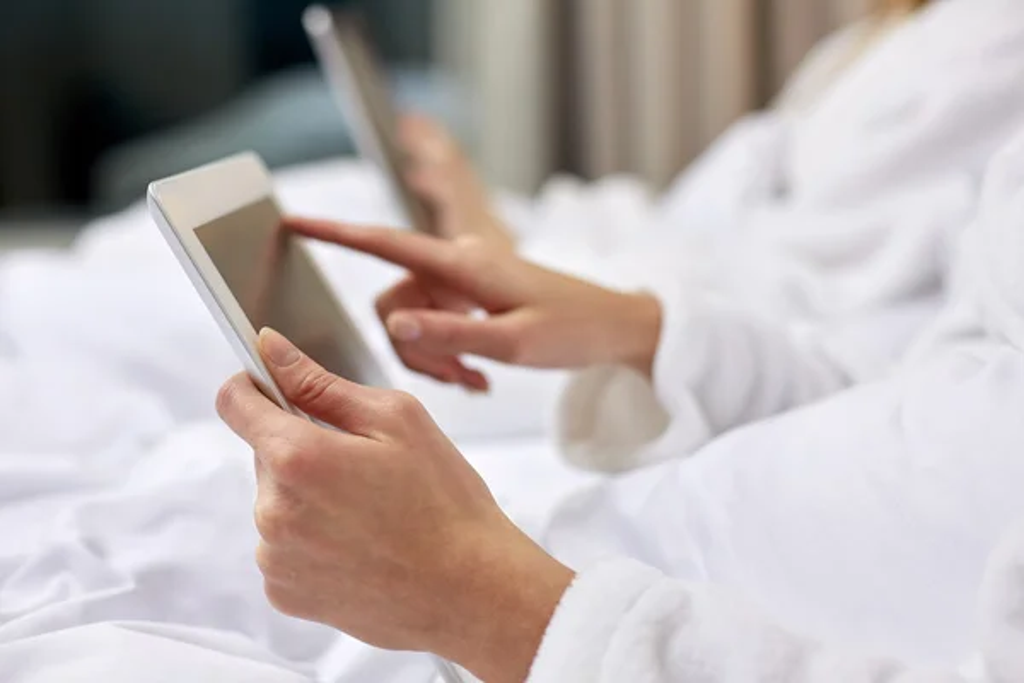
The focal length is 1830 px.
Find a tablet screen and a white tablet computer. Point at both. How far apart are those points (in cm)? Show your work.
Tablet screen: at (285, 289), depth ≈ 109.9 cm
White tablet computer: at (255, 270), depth ≈ 106.4 cm
Gap in the image plane ≈ 1.7 cm
Depth gap = 109.9 − 106.4 = 3.5 cm
Straight-line distance = √(gap in the image plane² + depth gap²) = √(1.7² + 3.5²) = 3.9 cm
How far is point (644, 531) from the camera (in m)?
1.11
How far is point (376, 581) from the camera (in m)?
0.92
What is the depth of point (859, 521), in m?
1.03
